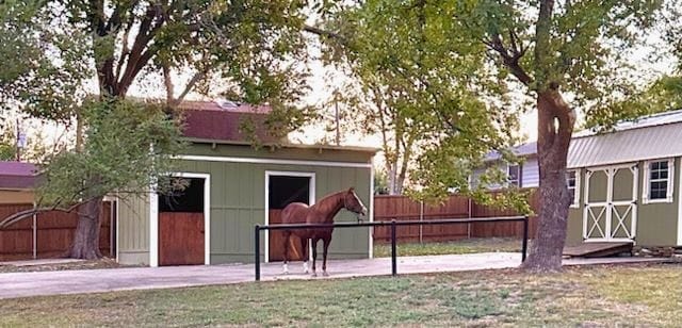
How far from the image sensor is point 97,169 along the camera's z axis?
26.3ft

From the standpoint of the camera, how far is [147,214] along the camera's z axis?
14586mm

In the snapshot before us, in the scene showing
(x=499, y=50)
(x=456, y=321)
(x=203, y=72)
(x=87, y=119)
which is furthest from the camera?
(x=203, y=72)

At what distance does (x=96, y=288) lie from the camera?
33.6 feet

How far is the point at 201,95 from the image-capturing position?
17.7m

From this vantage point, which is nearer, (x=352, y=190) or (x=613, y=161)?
(x=352, y=190)

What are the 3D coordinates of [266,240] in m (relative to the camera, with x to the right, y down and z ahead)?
(-1.52, 1.56, 15.19)

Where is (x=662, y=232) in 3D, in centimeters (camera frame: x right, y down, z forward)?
(600, 128, 1384)

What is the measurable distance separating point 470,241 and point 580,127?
752 centimetres

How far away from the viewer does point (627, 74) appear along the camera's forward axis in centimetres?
1084

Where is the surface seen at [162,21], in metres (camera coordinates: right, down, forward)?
(-3.26, -2.60, 13.55)

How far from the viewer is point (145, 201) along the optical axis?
46.4 ft

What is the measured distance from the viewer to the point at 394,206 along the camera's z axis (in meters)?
23.6

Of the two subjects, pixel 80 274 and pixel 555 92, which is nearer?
pixel 555 92

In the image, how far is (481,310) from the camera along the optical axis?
7.08m

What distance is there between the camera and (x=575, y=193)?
641 inches

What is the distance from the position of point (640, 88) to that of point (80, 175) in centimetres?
809

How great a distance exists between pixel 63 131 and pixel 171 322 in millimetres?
3495

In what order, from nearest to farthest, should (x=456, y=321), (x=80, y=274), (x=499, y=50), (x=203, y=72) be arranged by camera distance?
(x=456, y=321) < (x=499, y=50) < (x=80, y=274) < (x=203, y=72)

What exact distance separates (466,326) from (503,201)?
614 centimetres

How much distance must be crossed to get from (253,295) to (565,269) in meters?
4.99

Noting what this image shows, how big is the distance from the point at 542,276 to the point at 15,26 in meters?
7.15
